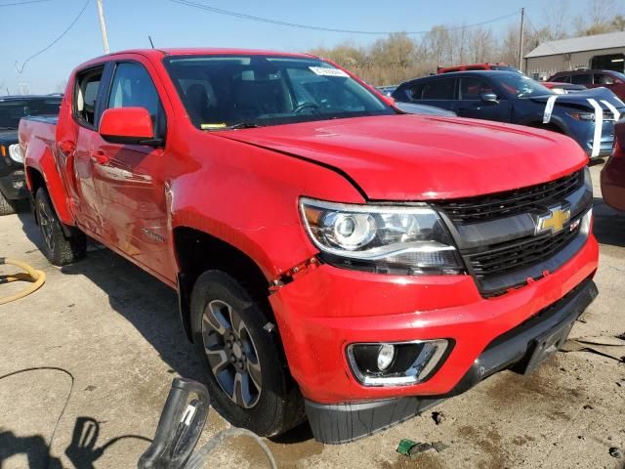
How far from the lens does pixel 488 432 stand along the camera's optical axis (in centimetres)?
243

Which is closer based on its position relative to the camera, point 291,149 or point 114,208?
point 291,149

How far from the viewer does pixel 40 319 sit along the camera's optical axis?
4039 millimetres

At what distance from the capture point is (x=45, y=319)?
4.03 m

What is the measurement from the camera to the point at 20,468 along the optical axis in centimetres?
237

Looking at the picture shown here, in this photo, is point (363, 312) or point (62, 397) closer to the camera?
point (363, 312)

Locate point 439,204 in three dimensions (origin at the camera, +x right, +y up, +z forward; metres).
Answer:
(0.45, 0.10, 1.81)

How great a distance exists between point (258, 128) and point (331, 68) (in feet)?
4.40

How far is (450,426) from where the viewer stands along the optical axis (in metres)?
2.50

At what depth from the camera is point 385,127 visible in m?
2.62

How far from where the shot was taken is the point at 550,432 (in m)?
2.40

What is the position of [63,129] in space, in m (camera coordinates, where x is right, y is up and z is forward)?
(-2.05, 0.86, 4.25)

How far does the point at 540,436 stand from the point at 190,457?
1.72 metres

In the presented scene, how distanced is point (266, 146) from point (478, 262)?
0.98 m

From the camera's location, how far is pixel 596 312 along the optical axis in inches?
141

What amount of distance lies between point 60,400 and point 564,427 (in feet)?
8.66

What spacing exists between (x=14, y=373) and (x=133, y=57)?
2119mm

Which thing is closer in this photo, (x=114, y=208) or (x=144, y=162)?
(x=144, y=162)

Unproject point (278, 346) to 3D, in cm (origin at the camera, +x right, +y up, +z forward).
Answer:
(-13, -44, 204)

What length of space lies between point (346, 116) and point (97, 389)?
7.08ft

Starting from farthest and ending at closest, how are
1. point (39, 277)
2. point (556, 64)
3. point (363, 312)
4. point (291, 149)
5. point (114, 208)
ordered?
point (556, 64)
point (39, 277)
point (114, 208)
point (291, 149)
point (363, 312)

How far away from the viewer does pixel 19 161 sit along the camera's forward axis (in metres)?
7.21

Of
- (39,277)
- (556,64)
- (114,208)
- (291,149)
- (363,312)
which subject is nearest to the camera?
(363,312)
